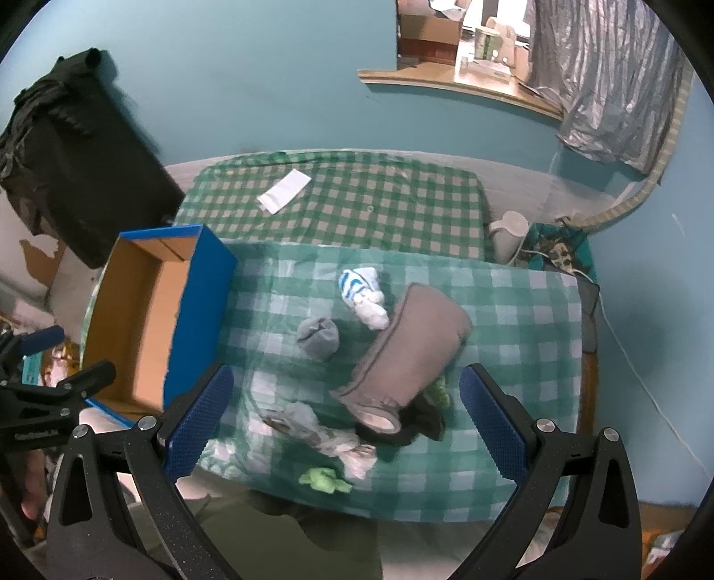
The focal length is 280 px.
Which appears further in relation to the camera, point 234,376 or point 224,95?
point 224,95

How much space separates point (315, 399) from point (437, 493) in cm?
21.7

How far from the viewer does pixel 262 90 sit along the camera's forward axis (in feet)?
2.25

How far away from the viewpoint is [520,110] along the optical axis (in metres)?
0.58

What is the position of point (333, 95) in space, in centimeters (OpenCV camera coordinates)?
(-3.7, -59.6, 69.8)

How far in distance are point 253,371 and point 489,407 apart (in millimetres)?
354

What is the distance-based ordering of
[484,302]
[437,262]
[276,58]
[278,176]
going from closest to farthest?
[484,302], [437,262], [276,58], [278,176]

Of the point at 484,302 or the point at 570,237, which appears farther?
the point at 570,237

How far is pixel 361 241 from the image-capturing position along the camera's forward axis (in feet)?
2.69

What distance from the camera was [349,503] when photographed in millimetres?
286

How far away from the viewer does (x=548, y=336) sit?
1.093ft

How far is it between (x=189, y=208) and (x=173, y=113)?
41.5 cm

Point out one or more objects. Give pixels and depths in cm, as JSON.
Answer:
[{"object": "white jug", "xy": [509, 236], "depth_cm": 91.2}, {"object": "blue-and-white striped sock", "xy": [363, 294], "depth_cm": 35.4}, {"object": "grey rolled sock", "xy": [317, 337], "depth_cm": 33.7}, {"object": "white paper", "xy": [285, 190], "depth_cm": 93.2}, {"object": "empty cardboard box", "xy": [147, 312], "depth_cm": 43.0}, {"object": "large grey fleece-lined slipper", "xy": [411, 357], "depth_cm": 29.8}]

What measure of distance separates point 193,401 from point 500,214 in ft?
4.06

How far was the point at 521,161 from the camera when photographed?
76.2 centimetres

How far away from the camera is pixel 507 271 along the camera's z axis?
383 mm

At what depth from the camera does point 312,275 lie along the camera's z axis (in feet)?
1.38

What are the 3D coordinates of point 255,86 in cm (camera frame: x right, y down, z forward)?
(-29.0, -64.8, 67.0)
